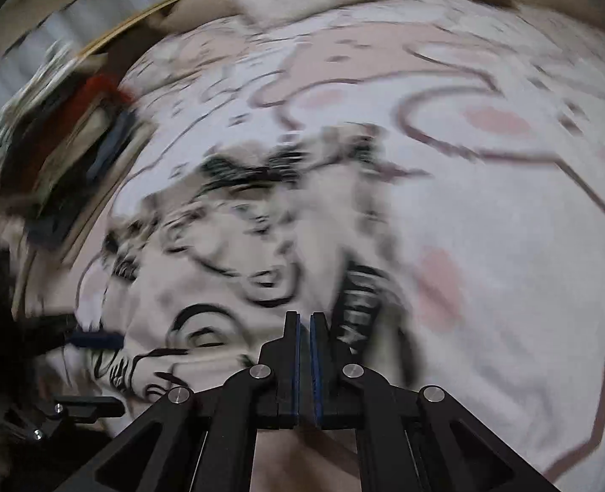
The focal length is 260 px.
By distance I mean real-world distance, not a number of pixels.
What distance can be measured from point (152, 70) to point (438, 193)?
884mm

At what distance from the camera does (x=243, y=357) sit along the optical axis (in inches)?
5.11

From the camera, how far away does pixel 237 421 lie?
0.178 ft

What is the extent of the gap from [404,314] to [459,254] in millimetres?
47

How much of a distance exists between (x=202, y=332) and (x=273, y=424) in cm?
9.4

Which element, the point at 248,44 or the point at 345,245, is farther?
the point at 248,44

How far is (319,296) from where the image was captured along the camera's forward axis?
0.128m

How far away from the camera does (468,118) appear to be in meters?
0.172

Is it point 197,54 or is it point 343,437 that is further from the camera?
point 197,54

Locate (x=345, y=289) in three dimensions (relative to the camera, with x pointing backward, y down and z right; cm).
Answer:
(-12.6, 2.1, 2.1)

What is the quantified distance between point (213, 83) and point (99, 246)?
1.331 ft

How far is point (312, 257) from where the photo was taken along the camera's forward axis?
13.8 cm

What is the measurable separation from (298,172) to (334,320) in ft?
0.338

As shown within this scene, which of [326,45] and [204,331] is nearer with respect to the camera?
[204,331]

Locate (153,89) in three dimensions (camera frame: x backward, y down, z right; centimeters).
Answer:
(-61.0, -49.1, -46.5)

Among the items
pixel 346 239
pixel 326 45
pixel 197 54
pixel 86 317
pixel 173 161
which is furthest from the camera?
pixel 197 54

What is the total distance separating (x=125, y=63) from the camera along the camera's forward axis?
598 mm

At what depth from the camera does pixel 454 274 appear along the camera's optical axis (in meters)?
0.121

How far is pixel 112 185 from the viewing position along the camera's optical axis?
35.4cm

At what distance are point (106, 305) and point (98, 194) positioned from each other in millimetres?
250

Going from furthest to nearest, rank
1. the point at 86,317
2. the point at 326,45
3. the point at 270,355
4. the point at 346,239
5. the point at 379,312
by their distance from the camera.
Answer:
the point at 326,45 → the point at 86,317 → the point at 346,239 → the point at 379,312 → the point at 270,355

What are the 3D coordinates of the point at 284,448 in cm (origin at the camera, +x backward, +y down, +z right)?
(-10.6, 10.5, -1.0)

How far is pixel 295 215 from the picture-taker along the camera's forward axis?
0.513 ft
